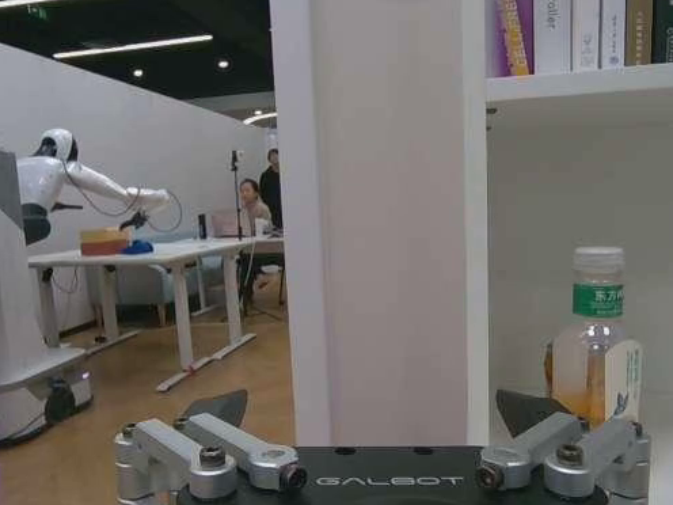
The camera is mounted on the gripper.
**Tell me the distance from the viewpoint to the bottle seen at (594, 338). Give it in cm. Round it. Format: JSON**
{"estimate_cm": 44}

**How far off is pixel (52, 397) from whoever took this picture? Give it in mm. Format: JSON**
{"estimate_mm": 2454}

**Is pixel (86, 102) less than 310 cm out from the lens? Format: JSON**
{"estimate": false}

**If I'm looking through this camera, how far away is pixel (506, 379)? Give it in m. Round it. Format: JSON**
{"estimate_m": 0.68}

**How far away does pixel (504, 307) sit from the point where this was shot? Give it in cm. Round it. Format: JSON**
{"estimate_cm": 67}

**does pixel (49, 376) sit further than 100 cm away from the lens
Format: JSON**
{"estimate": true}

